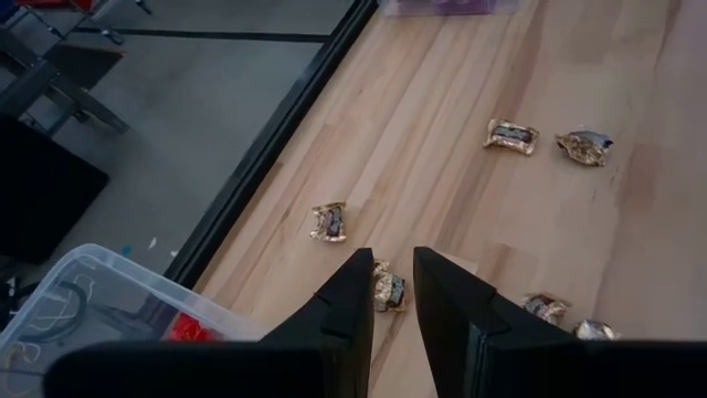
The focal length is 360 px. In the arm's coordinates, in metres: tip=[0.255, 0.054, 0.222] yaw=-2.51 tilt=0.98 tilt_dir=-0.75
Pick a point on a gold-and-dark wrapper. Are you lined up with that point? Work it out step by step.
Gold-and-dark wrapper: pixel (544, 304)
Spot straight below the gripper: (448, 379)
Error right in the picture ≈ 0.082 m
Error up in the picture ≈ 0.046 m
Picture right, in the arm's axes = (cos(yaw), sin(yaw)) = (cos(-2.51), sin(-2.51)) = (-0.807, -0.590)
Picture up, in the arm's axes = (-sin(yaw), cos(yaw)) = (0.590, -0.807)
Move = error right × picture right + error up × picture up = 0.082 × (-0.807, -0.590) + 0.046 × (0.590, -0.807) = (-0.039, -0.086) m
Goal = tip + move = (0.255, 0.054) + (-0.039, -0.086) = (0.216, -0.032) m
Distance to move = √((-0.039)² + (-0.086)²) = 0.094 m
Lined up (within 0.02 m)? 0.094 ≥ 0.02, so no
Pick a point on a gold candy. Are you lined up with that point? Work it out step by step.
Gold candy: pixel (512, 136)
Spot straight below the gripper: (448, 379)
Error right in the picture ≈ 0.099 m
Error up in the picture ≈ 0.220 m
Picture right, in the arm's axes = (cos(yaw), sin(yaw)) = (cos(-2.51), sin(-2.51)) = (-0.807, -0.590)
Picture up, in the arm's axes = (-sin(yaw), cos(yaw)) = (0.590, -0.807)
Move = error right × picture right + error up × picture up = 0.099 × (-0.807, -0.590) + 0.220 × (0.590, -0.807) = (0.050, -0.236) m
Goal = tip + move = (0.255, 0.054) + (0.050, -0.236) = (0.305, -0.182) m
Distance to move = √(0.050² + (-0.236)²) = 0.241 m
Lined up (within 0.02 m)? 0.241 ≥ 0.02, so no
